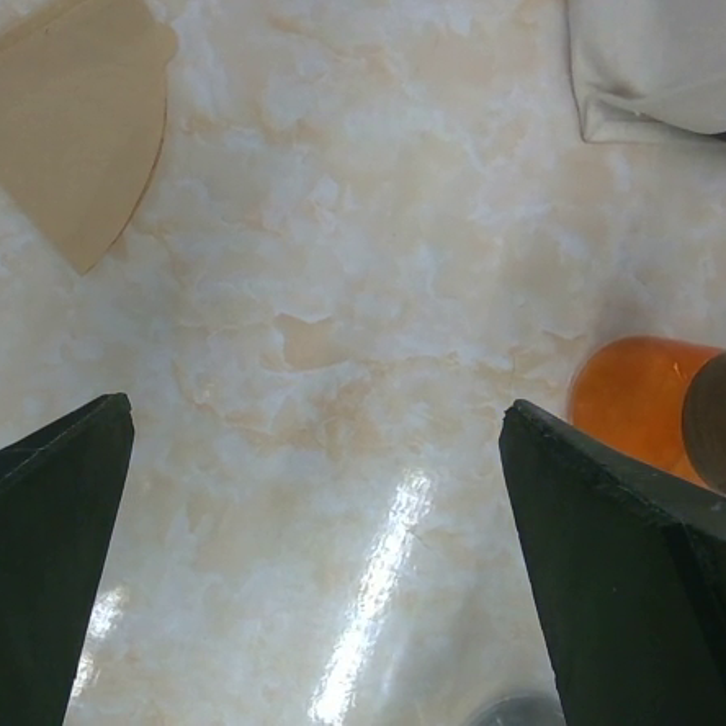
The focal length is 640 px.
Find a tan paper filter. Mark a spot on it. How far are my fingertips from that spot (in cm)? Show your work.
Where the fingertips would meet: pixel (311, 417), depth ≈ 14.9 cm
Tan paper filter: pixel (58, 103), depth ≈ 31.0 cm
Forward = object depth − fingertip depth = 31.0 − 14.9 = 16.1 cm
Right of the fingertips ≈ -12.3 cm
Down from the fingertips ≈ -13.2 cm
Distance = √(forward² + right² + down²) = √(16.1² + (-12.3)² + (-13.2)²) = 24.2 cm
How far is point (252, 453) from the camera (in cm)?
32.1
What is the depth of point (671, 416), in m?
0.293
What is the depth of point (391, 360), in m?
0.339
